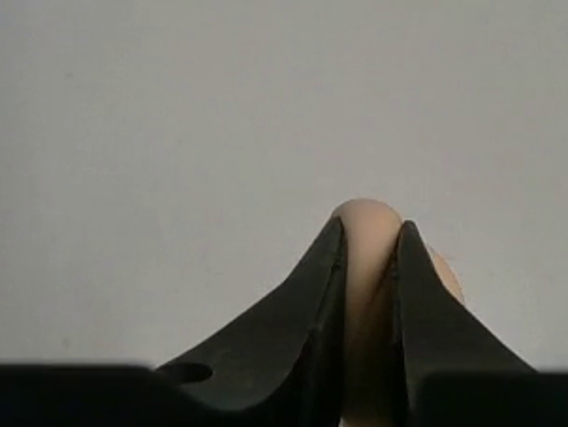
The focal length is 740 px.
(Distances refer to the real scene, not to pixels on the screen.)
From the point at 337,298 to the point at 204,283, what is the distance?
0.30 meters

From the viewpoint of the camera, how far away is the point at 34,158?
0.43 m

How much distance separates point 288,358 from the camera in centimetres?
8.4

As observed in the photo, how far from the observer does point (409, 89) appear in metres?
0.47

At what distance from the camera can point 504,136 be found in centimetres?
46.6

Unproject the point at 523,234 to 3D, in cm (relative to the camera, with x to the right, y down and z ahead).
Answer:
(14.9, 1.3, 44.5)

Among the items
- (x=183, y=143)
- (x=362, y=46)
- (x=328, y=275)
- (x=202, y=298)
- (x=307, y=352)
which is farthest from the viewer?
(x=362, y=46)

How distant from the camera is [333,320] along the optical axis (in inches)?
4.35

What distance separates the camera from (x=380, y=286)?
0.13 metres

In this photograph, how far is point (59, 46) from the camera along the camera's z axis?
45.2 centimetres

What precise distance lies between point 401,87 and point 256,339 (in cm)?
39.9

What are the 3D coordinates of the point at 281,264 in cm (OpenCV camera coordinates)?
(0.0, 2.8, 42.3)

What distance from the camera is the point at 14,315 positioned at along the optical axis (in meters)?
0.40

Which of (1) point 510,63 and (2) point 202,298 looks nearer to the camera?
(2) point 202,298

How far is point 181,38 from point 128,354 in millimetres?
191

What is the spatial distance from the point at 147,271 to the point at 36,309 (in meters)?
0.06

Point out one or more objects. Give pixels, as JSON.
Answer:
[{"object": "peach egg-shaped sponge", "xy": [369, 209]}]
